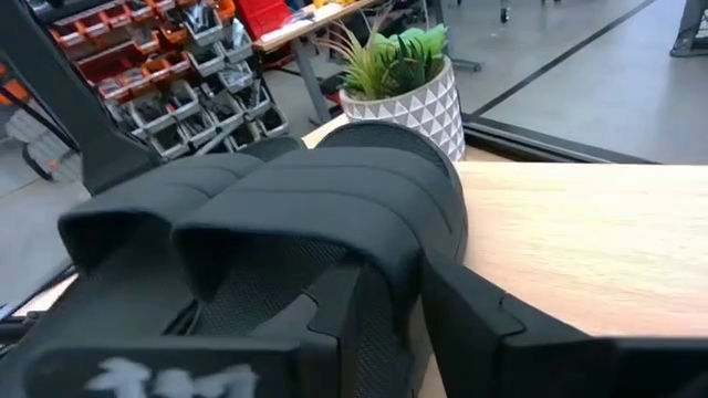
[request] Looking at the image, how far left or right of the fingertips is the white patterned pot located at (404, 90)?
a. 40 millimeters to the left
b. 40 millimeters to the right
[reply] b.
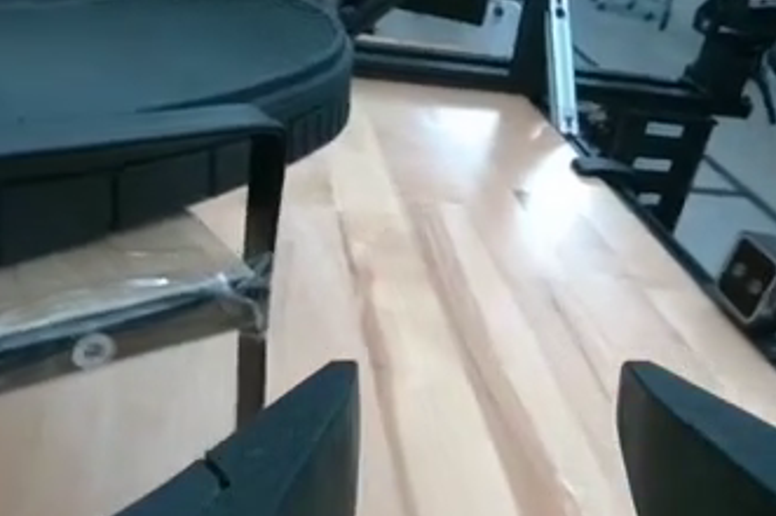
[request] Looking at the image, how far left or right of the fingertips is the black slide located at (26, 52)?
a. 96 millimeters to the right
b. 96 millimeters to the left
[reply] b.
